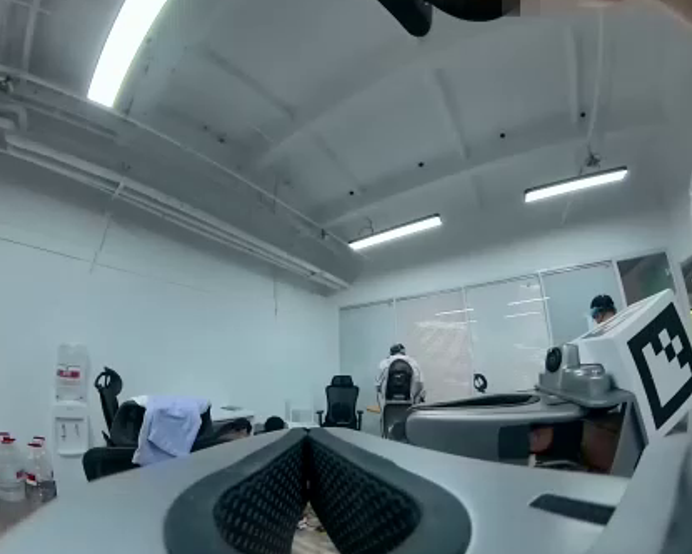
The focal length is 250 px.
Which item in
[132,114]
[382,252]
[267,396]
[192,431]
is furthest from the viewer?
[382,252]

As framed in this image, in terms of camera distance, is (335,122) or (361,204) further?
(361,204)

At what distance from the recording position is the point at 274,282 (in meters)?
3.673

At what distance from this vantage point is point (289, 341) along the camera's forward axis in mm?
3631

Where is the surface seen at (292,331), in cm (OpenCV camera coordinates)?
(-81.4, 83.6, 374.7)

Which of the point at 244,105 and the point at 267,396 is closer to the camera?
the point at 244,105

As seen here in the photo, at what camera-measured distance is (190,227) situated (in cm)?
232.3

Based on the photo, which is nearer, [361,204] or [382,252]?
[361,204]

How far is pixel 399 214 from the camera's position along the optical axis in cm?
398.2

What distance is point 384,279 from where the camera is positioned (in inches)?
167.87

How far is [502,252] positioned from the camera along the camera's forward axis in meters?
3.451

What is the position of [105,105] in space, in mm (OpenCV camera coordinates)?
(-1553, -1255, 1092)

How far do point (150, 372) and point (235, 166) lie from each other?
259.2 centimetres

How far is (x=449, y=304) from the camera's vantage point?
361.5cm

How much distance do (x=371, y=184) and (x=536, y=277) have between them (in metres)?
2.576

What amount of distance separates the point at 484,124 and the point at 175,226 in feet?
12.131

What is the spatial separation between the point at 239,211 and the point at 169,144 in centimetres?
125.7

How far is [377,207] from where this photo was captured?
3.576 metres

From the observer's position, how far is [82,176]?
4.406 ft

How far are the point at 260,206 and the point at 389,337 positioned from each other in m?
2.700

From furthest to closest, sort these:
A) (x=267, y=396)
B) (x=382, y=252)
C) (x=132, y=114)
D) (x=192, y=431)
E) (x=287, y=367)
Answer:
1. (x=382, y=252)
2. (x=287, y=367)
3. (x=267, y=396)
4. (x=132, y=114)
5. (x=192, y=431)

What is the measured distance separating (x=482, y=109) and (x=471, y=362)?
3064mm

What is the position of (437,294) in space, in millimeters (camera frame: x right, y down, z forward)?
(1377, 245, 3746)
